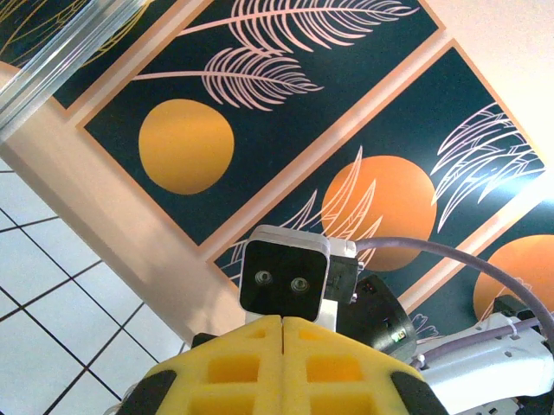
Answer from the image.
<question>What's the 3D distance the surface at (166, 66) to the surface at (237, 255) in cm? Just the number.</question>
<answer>37.7</answer>
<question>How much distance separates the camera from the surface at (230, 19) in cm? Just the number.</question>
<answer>61.4</answer>
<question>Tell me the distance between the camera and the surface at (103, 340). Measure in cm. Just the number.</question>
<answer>44.7</answer>
